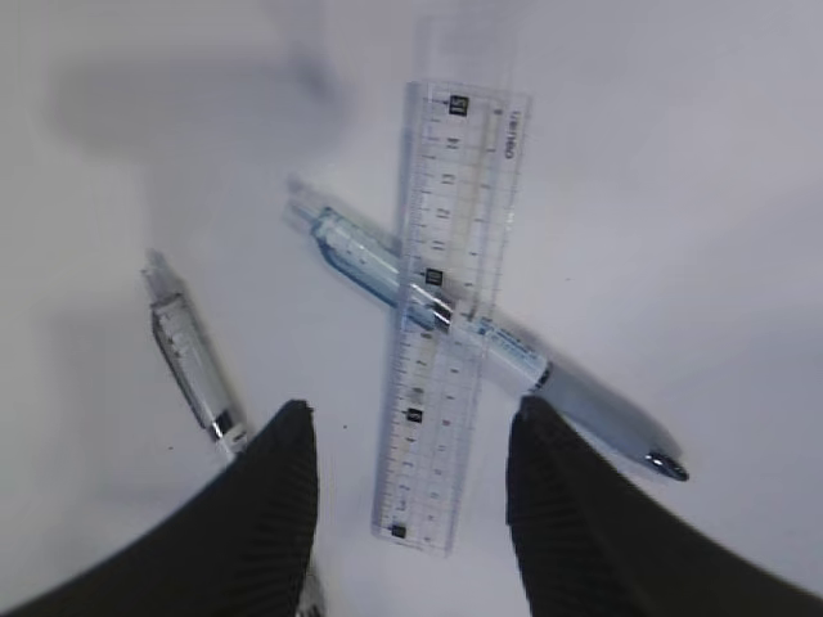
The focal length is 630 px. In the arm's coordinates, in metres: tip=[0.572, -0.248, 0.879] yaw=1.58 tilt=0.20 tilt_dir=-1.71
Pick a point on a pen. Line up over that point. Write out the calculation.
Pen: pixel (355, 251)
Going straight down, the gripper lands at: (451, 276)
Gap right in the picture ≈ -0.030 m
Gap up in the picture ≈ 0.005 m
Picture right, in the arm's axes = (cos(yaw), sin(yaw)) = (cos(1.58), sin(1.58)) = (-0.009, 1.000)
Picture up, in the arm's axes = (-sin(yaw), cos(yaw)) = (-1.000, -0.009)
Move = gap right × picture right + gap up × picture up = -0.030 × (-0.009, 1.000) + 0.005 × (-1.000, -0.009) = (-0.005, -0.030) m
Goal = tip + move = (0.572, -0.248) + (-0.005, -0.030) = (0.567, -0.278) m
Length of the move = √((-0.005)² + (-0.030)²) = 0.030 m
Lined up already (within 0.02 m)? 0.030 ≥ 0.02, so no
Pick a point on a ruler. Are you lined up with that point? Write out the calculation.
Ruler: pixel (464, 129)
Going straight down, the gripper lands at: (451, 276)
Gap right in the picture ≈ 0.002 m
Gap up in the picture ≈ 0.043 m
Picture right, in the arm's axes = (cos(yaw), sin(yaw)) = (cos(1.58), sin(1.58)) = (-0.009, 1.000)
Picture up, in the arm's axes = (-sin(yaw), cos(yaw)) = (-1.000, -0.009)
Move = gap right × picture right + gap up × picture up = 0.002 × (-0.009, 1.000) + 0.043 × (-1.000, -0.009) = (-0.043, 0.002) m
Goal = tip + move = (0.572, -0.248) + (-0.043, 0.002) = (0.529, -0.246) m
Length of the move = √((-0.043)² + 0.002²) = 0.043 m
Lined up (within 0.02 m)? 0.043 ≥ 0.02, so no
